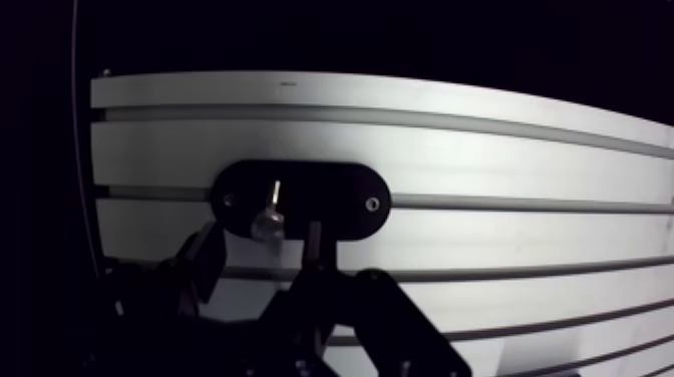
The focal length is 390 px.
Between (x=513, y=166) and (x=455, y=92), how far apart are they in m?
0.063

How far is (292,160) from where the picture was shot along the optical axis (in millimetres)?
220

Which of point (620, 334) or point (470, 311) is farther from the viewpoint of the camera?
point (620, 334)

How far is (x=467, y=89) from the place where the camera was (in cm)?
22.0

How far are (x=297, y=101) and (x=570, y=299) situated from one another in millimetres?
255

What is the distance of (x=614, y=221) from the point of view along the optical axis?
0.246m

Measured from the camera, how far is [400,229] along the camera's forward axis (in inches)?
9.31

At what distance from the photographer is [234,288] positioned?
23.8cm

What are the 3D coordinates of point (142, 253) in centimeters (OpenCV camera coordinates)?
(-12.6, 3.6, 23.1)

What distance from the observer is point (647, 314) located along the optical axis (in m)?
0.273

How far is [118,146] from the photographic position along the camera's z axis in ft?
0.705

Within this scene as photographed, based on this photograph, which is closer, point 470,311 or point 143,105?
point 143,105

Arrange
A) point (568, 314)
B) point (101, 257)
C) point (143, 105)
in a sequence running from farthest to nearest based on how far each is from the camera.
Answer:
point (568, 314), point (101, 257), point (143, 105)

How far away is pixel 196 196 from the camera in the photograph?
0.756 ft

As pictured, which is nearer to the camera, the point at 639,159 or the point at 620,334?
the point at 639,159

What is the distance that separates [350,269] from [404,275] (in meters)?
0.039

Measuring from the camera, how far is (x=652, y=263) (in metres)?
0.265

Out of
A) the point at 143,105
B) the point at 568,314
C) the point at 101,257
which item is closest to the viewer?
the point at 143,105

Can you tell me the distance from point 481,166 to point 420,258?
0.071 metres

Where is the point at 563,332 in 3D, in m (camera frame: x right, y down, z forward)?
(0.192, 0.111, 0.265)

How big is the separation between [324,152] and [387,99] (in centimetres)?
4.9

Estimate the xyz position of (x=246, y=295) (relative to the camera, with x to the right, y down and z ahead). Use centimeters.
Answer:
(-5.6, 6.2, 23.9)

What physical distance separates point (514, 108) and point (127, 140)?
247mm
